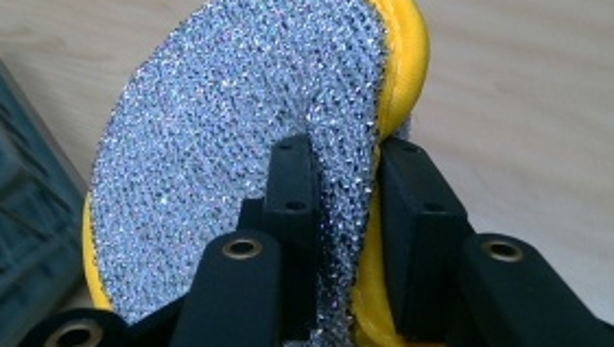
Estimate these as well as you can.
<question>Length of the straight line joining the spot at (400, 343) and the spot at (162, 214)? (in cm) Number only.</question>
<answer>6.4</answer>
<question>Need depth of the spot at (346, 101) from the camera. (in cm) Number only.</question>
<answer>9.0</answer>
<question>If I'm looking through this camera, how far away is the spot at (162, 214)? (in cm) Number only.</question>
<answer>11.5</answer>
